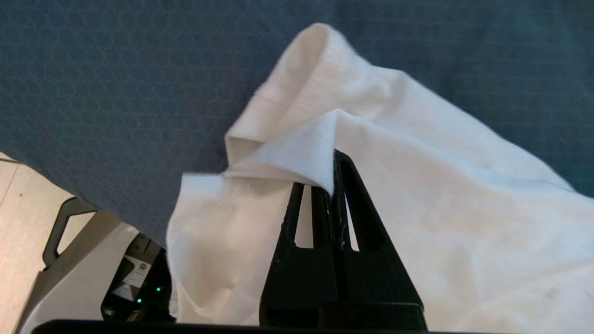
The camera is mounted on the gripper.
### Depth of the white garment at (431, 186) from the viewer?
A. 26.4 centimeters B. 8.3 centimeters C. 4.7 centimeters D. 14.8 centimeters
D. 14.8 centimeters

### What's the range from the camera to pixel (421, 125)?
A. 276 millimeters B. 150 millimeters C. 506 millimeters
B. 150 millimeters

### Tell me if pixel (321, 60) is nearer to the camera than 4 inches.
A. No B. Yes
A. No

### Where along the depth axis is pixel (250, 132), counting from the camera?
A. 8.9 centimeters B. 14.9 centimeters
B. 14.9 centimeters

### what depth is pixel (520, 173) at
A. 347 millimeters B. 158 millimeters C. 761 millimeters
B. 158 millimeters

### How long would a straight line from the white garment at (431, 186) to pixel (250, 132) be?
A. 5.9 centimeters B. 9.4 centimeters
B. 9.4 centimeters

